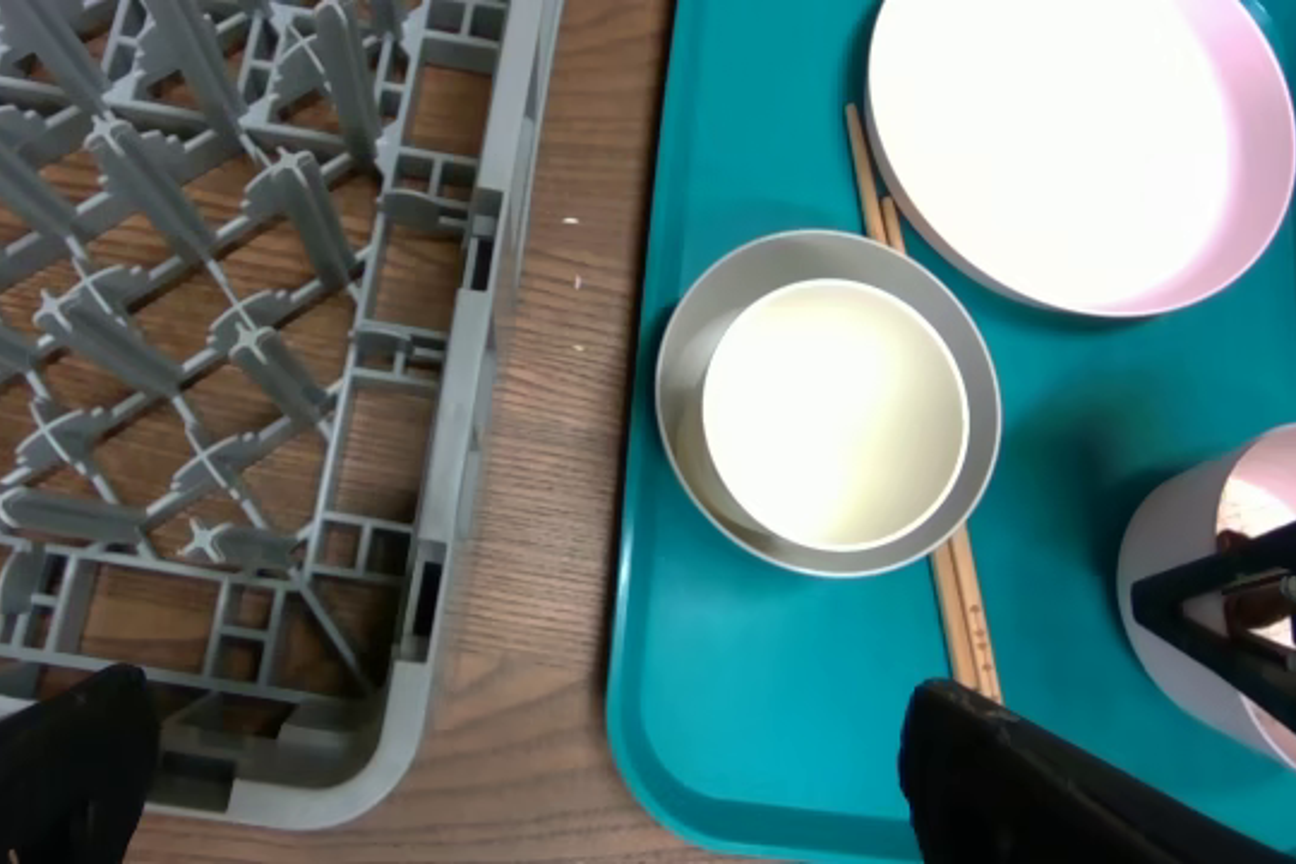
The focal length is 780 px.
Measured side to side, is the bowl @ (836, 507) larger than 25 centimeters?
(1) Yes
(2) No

(2)

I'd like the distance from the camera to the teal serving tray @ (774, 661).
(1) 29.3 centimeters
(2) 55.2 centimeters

(1)

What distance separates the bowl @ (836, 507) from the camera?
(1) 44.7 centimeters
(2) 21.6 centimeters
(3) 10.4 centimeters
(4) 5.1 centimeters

(2)

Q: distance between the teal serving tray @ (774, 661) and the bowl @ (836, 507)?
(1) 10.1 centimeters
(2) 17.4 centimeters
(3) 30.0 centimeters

(1)

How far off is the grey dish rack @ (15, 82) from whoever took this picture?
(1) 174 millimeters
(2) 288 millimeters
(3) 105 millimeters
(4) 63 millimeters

(2)

